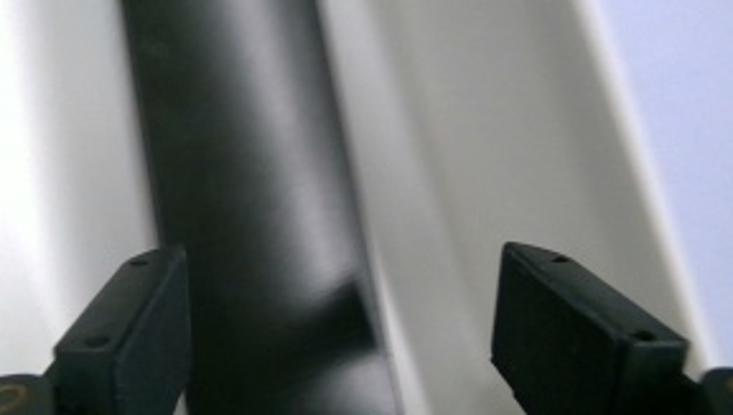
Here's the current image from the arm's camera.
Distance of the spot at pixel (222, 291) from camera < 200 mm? Yep.
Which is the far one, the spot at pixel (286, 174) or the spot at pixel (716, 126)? The spot at pixel (716, 126).
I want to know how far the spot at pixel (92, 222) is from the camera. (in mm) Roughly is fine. Roughly 159 mm.
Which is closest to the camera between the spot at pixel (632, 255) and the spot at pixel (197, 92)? The spot at pixel (197, 92).
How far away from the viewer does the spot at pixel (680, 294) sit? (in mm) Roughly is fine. Roughly 139 mm.
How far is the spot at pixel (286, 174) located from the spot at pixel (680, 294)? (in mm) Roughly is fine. Roughly 97 mm.
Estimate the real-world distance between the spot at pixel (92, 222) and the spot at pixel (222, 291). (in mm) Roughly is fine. Roughly 69 mm.
